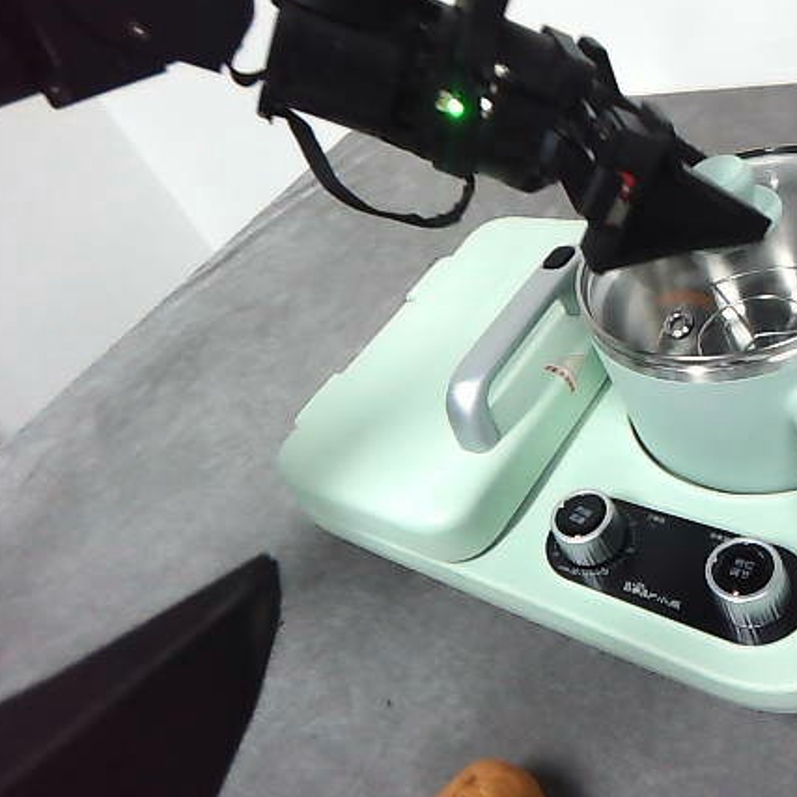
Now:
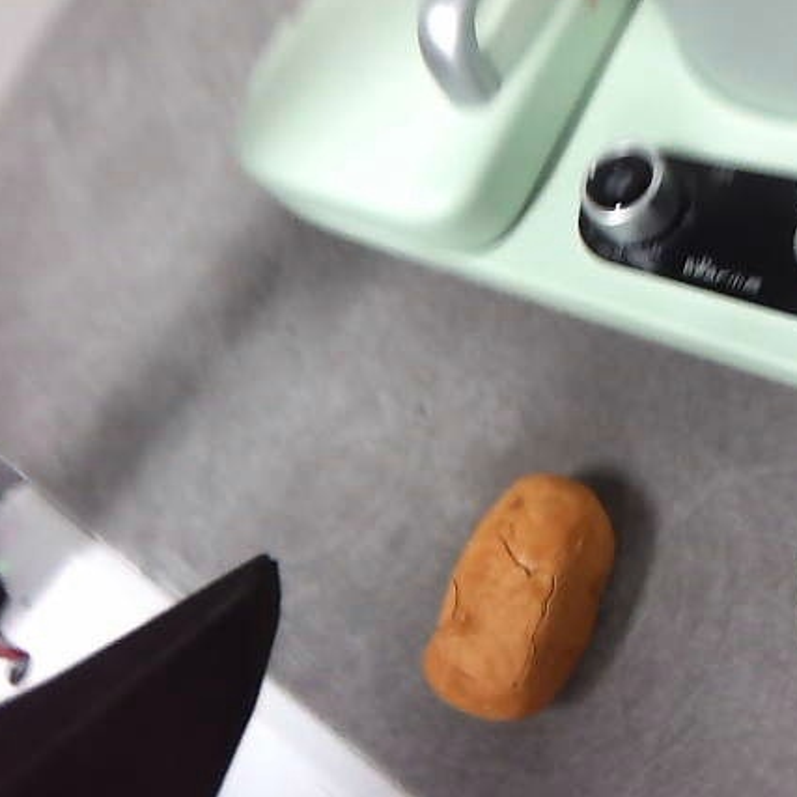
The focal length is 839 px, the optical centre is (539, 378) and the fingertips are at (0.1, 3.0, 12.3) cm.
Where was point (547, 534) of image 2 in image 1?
out of view
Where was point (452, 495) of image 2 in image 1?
[406, 784]
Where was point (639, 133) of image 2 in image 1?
[598, 482]
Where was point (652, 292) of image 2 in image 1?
[599, 605]
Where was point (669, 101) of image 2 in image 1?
[621, 462]
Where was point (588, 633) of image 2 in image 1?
out of view
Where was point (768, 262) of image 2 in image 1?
[686, 589]
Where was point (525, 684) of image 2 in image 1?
out of view
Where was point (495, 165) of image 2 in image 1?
[487, 496]
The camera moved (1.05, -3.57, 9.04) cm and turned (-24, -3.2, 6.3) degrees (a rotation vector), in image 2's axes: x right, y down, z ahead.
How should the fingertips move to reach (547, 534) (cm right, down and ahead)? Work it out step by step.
Match in image 1: out of view, so can't triangulate
Depth ≈ 30.6 cm
Right of the camera = (x - centre x) × depth / focal length = (547 - 539) × 30.6 / 839 = 0.3 cm
Down from the camera = (y - centre y) × depth / focal length = (534 - 378) × 30.6 / 839 = 5.7 cm
From the fingertips = (right, down, depth) - fingertips = (0.3, 5.7, 30.6) - (0.1, 3.0, 12.3) = (0.2, 2.7, 18.3) cm
Between the fingers? no
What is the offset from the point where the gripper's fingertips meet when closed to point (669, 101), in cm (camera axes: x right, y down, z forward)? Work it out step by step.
Match in image 1: (621, 462)
Lens distortion: small, but there's too little parallax to triangulate reliably
Depth ≈ 33.2 cm
Right of the camera = (x - centre x) × depth / focal length = (669 - 539) × 33.2 / 839 = 5.1 cm
Down from the camera = (y - centre y) × depth / focal length = (101 - 378) × 33.2 / 839 = -11.0 cm
From the fingertips = (right, down, depth) - fingertips = (5.1, -11.0, 33.2) - (0.1, 3.0, 12.3) = (5.0, -14.0, 20.9) cm
Between the fingers? no
